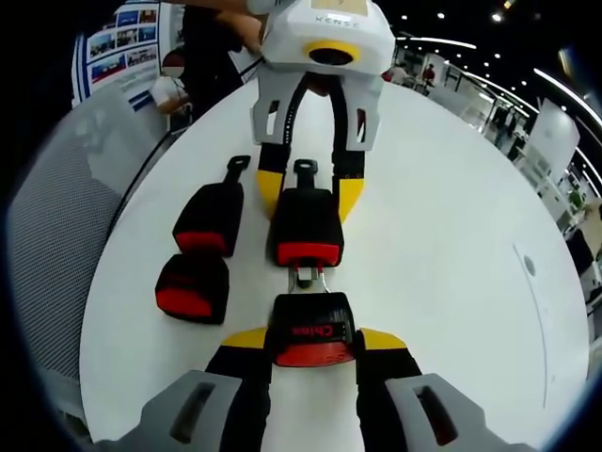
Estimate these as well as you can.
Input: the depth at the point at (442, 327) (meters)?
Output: 0.13 meters
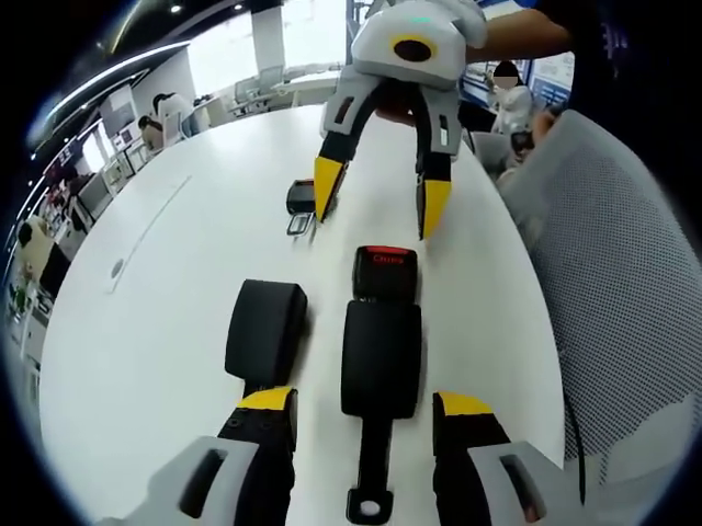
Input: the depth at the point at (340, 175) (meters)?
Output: 0.16 meters
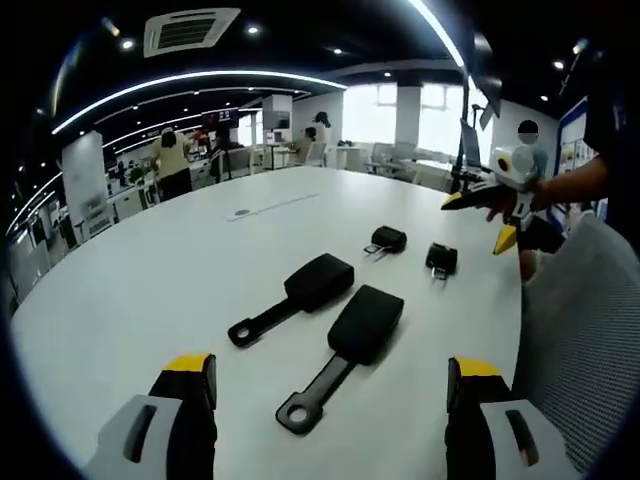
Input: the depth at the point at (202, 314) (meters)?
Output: 0.22 meters
